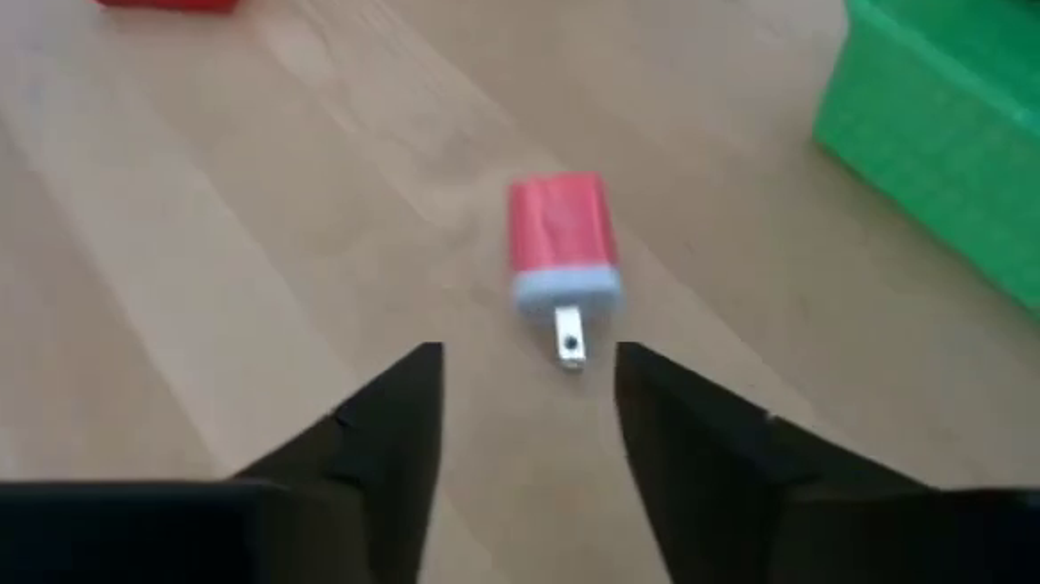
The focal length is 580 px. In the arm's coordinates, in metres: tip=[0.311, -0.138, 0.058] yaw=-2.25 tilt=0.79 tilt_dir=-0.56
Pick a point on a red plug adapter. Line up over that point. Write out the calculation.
Red plug adapter: pixel (563, 248)
Spot straight below the gripper: (534, 419)
Gap right in the image ≈ 0.010 m
Gap up in the image ≈ 0.039 m
Image right, in the arm's axes = (cos(yaw), sin(yaw)) = (cos(-2.25), sin(-2.25)) = (-0.628, -0.778)
Image up, in the arm's axes = (-sin(yaw), cos(yaw)) = (0.778, -0.628)
Move = gap right * image right + gap up * image up = 0.010 * (-0.628, -0.778) + 0.039 * (0.778, -0.628) = (0.024, -0.032) m
Goal = tip + move = (0.311, -0.138) + (0.024, -0.032) = (0.335, -0.170) m
Distance to move = sqrt(0.024^2 + (-0.032)^2) = 0.040 m
Lined up before moving (within 0.02 m)? 0.040 >= 0.02, so no
